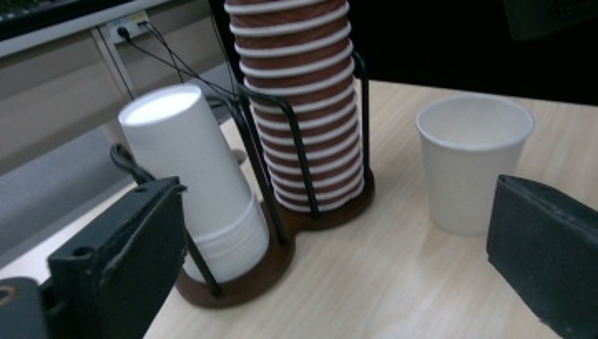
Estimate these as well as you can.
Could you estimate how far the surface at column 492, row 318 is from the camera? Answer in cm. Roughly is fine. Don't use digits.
twenty-three centimetres
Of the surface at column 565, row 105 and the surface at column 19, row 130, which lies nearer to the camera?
the surface at column 565, row 105
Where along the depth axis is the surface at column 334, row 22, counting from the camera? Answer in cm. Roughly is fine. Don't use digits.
twenty-four centimetres
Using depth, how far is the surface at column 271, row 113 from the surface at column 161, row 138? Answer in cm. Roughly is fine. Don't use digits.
nine centimetres
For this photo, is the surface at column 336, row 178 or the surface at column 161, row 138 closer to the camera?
the surface at column 161, row 138
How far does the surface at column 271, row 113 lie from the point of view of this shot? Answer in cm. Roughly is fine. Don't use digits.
twenty-seven centimetres
